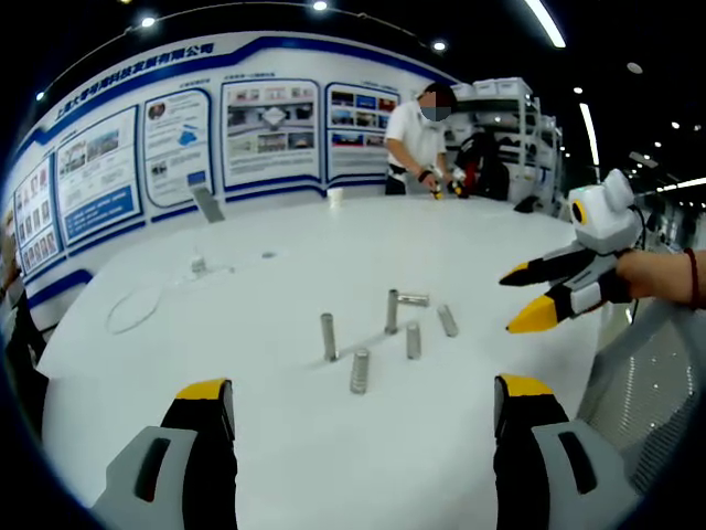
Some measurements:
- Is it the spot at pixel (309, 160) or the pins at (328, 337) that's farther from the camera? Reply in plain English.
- I think the spot at pixel (309, 160).
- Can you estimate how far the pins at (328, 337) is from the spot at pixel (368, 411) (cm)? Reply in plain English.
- Best guess: 8.4 centimeters.
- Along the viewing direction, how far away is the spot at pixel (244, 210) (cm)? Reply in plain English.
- About 195.9 centimeters from the camera.
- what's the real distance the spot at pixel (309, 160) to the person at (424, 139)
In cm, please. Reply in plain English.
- About 120.3 centimeters.
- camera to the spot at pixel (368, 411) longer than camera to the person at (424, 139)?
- no
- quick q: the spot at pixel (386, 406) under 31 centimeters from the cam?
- yes
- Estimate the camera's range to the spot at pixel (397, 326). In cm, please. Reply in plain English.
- The spot at pixel (397, 326) sits about 29.7 centimeters away.
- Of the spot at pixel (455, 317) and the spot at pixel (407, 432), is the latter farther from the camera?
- no
